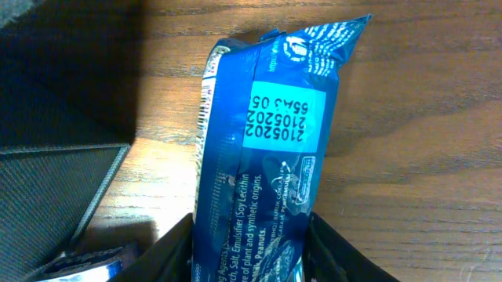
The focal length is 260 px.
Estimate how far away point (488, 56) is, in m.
0.100
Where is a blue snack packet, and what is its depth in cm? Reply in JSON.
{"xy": [267, 149], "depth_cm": 6.6}
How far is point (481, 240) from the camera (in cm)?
10.2
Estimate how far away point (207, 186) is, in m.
0.069
